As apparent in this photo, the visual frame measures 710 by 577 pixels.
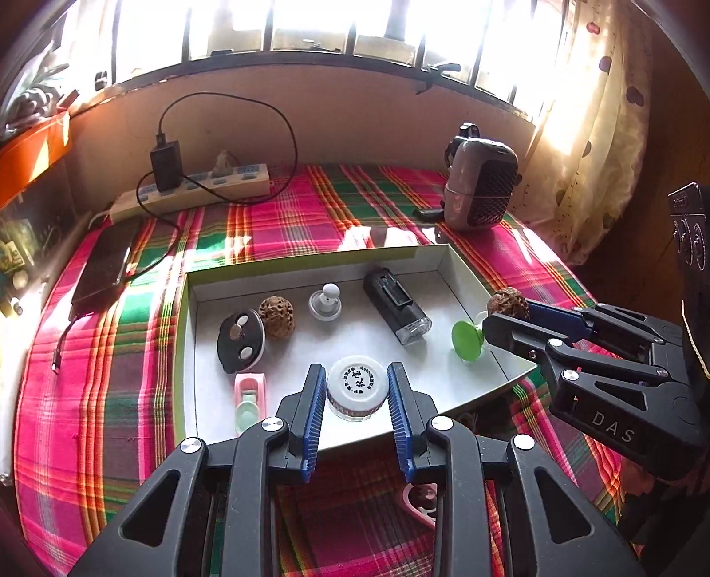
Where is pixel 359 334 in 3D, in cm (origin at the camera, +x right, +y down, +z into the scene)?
(0.4, 2.6, 21.1)

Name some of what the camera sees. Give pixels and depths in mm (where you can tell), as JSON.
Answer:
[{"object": "green suction cup", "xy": [467, 340], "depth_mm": 197}, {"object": "shallow cardboard tray", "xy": [462, 275], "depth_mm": 242}, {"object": "white knob", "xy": [326, 302], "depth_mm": 204}, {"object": "brown heater", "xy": [482, 184], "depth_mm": 291}, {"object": "plaid cloth", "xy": [111, 377]}, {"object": "power strip", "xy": [200, 191], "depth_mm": 308}]

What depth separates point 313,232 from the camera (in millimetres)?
301

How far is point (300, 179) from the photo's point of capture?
404 millimetres

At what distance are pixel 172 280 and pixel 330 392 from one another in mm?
210

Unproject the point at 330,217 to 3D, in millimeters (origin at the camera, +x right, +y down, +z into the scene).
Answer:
(-30, -104, 328)

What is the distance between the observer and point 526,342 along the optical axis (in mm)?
117

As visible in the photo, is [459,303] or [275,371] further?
[459,303]

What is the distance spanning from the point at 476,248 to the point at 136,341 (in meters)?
0.39

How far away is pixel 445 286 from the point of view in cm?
26.4

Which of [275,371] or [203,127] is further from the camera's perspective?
[203,127]

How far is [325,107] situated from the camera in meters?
0.39

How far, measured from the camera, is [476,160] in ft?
0.89

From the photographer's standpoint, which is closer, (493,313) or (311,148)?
(493,313)

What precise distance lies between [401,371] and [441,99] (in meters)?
0.55

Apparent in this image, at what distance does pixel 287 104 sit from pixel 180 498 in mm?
497

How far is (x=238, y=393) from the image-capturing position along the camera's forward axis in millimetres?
143

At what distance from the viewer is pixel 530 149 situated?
55.2 centimetres
